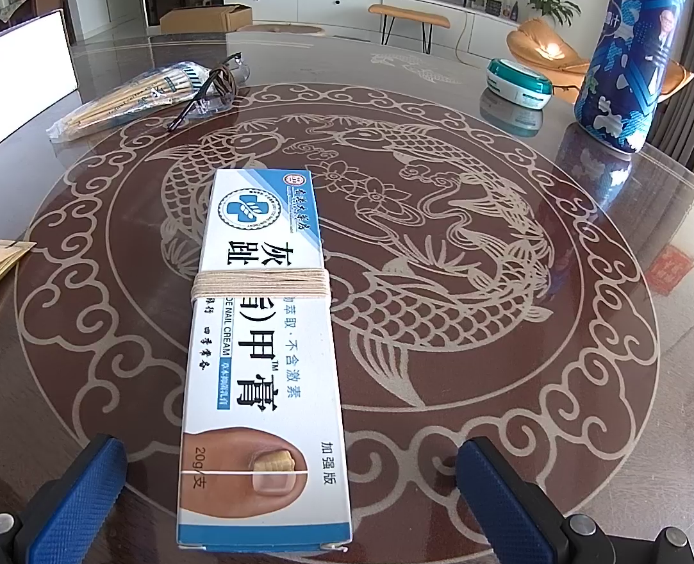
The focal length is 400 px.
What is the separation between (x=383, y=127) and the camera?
0.264 meters

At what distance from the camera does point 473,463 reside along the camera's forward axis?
99 mm

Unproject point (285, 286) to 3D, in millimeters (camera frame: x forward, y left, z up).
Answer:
(121, 19, -1)

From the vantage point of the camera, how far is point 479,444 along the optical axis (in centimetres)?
10.3

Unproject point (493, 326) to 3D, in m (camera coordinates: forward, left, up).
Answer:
(0.154, -0.061, -0.017)

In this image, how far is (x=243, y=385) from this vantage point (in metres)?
0.097

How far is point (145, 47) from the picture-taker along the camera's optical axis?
1.446ft

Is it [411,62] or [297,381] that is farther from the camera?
[411,62]

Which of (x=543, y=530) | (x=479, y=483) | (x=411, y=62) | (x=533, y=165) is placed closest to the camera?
(x=543, y=530)

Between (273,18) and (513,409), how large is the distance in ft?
10.274

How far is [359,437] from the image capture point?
4.60 inches

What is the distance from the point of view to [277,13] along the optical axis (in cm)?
241.3

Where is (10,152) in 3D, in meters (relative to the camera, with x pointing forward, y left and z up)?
(0.233, 0.279, 0.124)

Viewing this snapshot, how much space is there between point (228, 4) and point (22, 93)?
2.976 meters

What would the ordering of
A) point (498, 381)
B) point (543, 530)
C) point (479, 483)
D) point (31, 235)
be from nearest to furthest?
point (543, 530) → point (479, 483) → point (498, 381) → point (31, 235)

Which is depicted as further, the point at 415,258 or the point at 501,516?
the point at 415,258

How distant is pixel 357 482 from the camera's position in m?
0.107

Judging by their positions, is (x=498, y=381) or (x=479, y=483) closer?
(x=479, y=483)

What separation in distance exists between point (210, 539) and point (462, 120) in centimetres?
32.0

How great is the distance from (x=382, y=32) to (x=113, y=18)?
328.9cm

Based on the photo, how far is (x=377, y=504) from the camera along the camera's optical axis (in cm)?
10.3

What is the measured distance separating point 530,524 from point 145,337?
0.137 m

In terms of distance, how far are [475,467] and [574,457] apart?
0.177 feet
